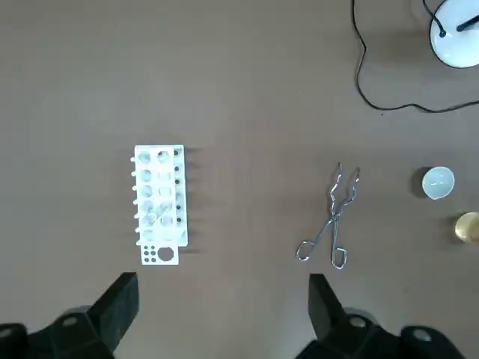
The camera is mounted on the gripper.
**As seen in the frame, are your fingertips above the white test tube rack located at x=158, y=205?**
No.

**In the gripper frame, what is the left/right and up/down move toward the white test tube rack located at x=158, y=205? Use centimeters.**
Left 14.9 cm and down 3.7 cm.

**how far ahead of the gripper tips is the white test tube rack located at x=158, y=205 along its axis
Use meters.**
~0.371 m.

